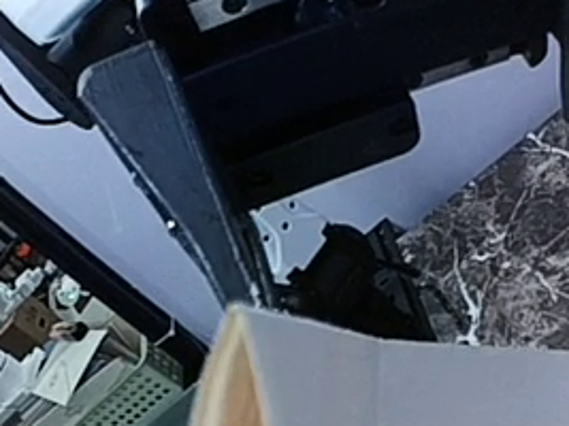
> Tell me the distance from the viewpoint to the spot at (429, 141). Use cm. Digits only.
80.6
> Which has the larger distance to the camera, the spot at (11, 331) or the spot at (299, 90)?
spot at (11, 331)
> Is the spot at (363, 24) farther from the camera than the spot at (45, 69)? Yes or no?
No
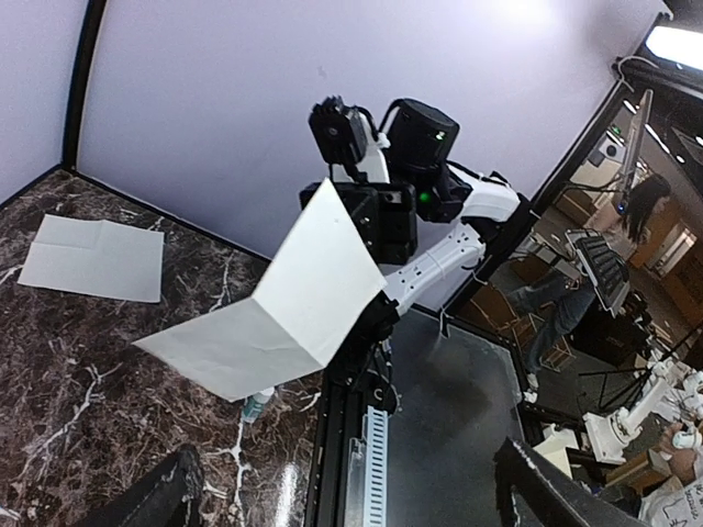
> Tell me the distance from the viewpoint to the spot at (452, 199). Use cm. Digits only.
41.1
> Which has the larger distance to the camera, the spot at (594, 391) or the spot at (410, 361)?
spot at (594, 391)
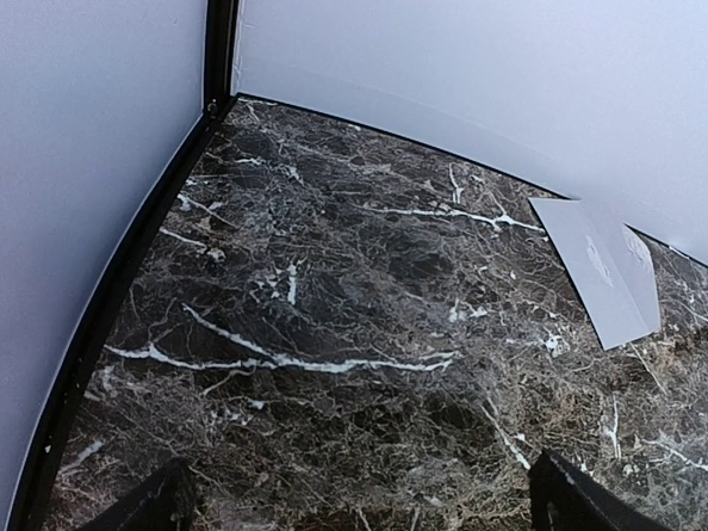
> Tell me the distance from the viewpoint to the spot at (51, 320). Use cm. Digits only.
26.0
> Which has the larger distance to the camera, the spot at (340, 92) or the spot at (150, 421)?
spot at (340, 92)
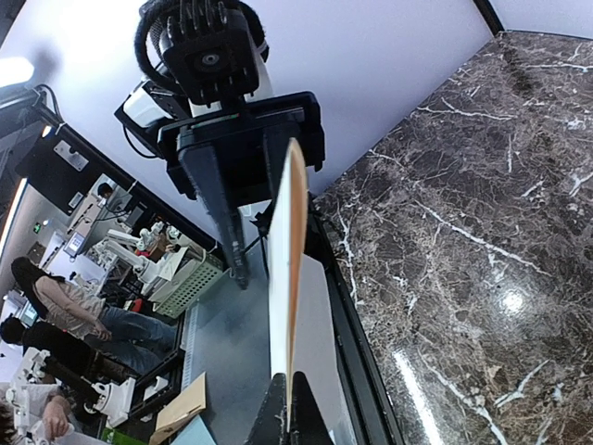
> Tell me the distance from the viewpoint to the spot at (534, 336). Use cm. Digits only.
25.0
> Which has the larger distance to the camera, the spot at (438, 49) or the spot at (246, 199)?
spot at (438, 49)
